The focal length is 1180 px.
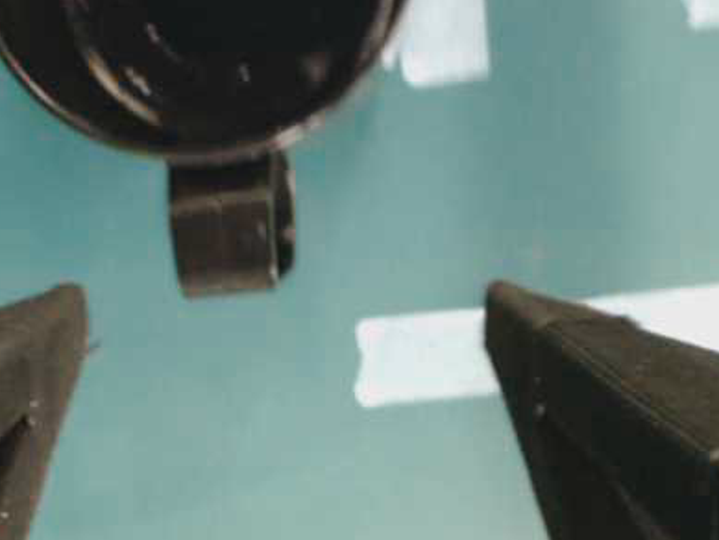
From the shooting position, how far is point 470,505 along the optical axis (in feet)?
0.832

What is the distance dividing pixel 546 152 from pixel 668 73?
1.15 inches

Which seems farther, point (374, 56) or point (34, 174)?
point (34, 174)

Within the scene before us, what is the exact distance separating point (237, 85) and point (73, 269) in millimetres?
55

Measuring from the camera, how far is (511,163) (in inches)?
9.67

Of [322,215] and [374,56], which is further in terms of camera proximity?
[322,215]

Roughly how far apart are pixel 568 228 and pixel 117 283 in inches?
3.79

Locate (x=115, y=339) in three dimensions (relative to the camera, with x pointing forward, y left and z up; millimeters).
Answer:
(253, 53, -15)

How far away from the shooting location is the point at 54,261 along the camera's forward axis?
0.825 feet

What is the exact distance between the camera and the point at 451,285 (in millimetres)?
249

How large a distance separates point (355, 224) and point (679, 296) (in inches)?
2.70

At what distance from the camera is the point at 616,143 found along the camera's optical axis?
24.4 cm

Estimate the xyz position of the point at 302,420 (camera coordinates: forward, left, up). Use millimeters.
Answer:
(253, 12, -32)

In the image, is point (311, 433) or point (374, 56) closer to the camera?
point (374, 56)

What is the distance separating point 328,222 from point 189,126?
0.039 meters

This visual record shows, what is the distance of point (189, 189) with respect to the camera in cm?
18.7

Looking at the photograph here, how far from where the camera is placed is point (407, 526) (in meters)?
0.254

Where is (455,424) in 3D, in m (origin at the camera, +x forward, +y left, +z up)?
(0.252, -0.020, -0.033)

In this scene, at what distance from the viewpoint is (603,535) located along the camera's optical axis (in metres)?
0.128

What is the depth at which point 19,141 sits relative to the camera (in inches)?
9.80

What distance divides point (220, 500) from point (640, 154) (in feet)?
0.378
